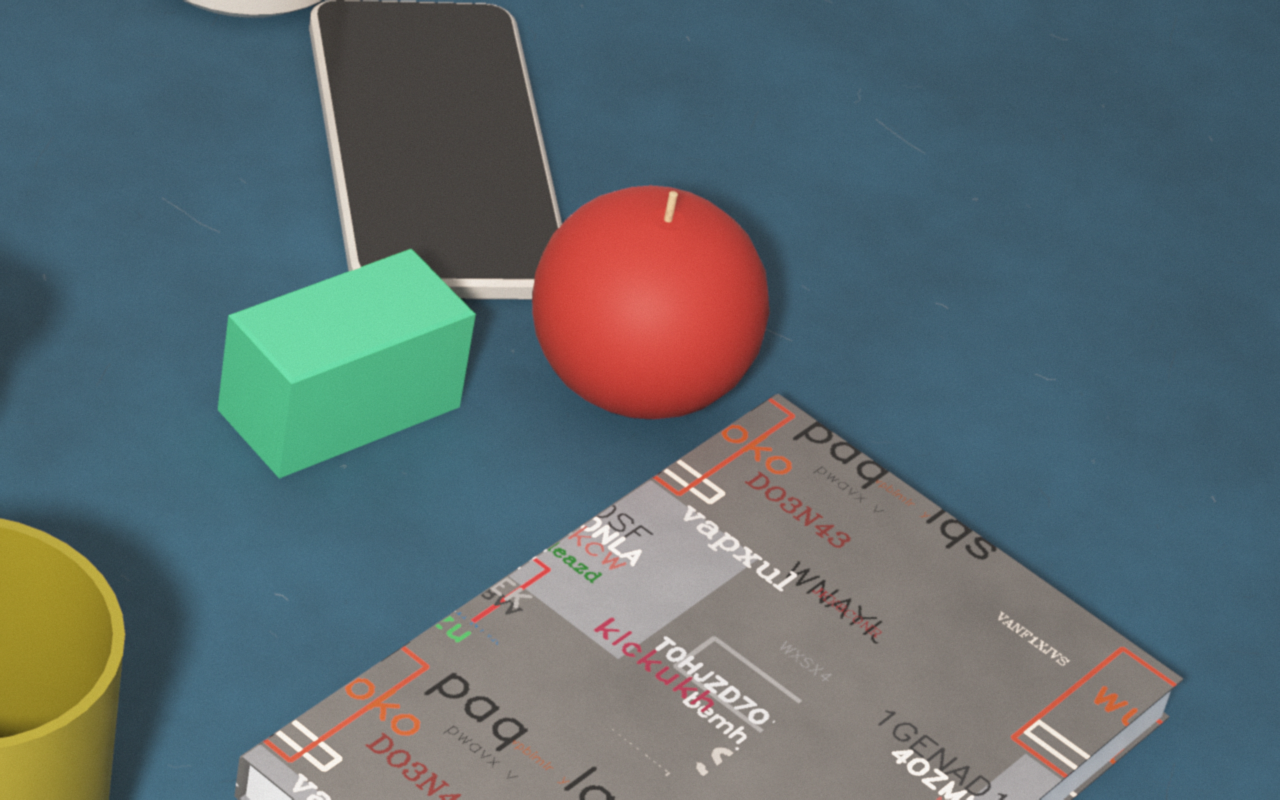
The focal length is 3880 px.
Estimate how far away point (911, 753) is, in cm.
110.2
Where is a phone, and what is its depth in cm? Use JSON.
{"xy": [435, 140], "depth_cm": 128.7}
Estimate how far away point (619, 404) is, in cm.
118.8
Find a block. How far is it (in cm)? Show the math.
Location: (345, 362)
Opposite edges: (218, 410), (473, 312)
Apparent span = √((473 − 218)² + (410 − 312)²) = 273 px
True span ≈ 8.3 cm
Depth = focal length × true span / apparent span = 3880 × 8.3 / 273 = 118.0 cm
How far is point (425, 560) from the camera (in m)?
1.154
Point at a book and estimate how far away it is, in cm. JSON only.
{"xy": [740, 656], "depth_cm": 112.0}
